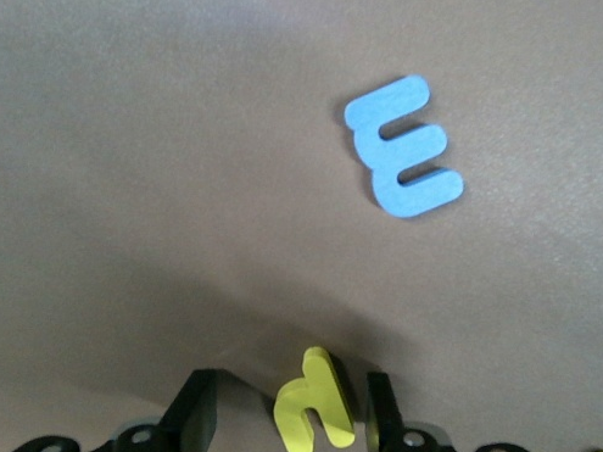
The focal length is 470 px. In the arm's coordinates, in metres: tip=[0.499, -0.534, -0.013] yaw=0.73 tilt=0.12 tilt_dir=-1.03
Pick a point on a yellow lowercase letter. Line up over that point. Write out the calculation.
Yellow lowercase letter: pixel (316, 403)
Spot straight below the gripper: (289, 410)
Error right in the image ≈ 0.009 m
Error up in the image ≈ 0.010 m
Image right, in the arm's axes = (cos(yaw), sin(yaw)) = (cos(0.73), sin(0.73)) = (0.745, 0.667)
Image up, in the arm's axes = (-sin(yaw), cos(yaw)) = (-0.667, 0.745)
Move = error right × image right + error up × image up = 0.009 × (0.745, 0.667) + 0.010 × (-0.667, 0.745) = (0.000, 0.013) m
Target = tip + move = (0.499, -0.534) + (0.000, 0.013) = (0.499, -0.521) m
Length of the move = √(0.000² + 0.013²) = 0.013 m
Already lined up (within 0.02 m)? 0.013 < 0.02, so yes
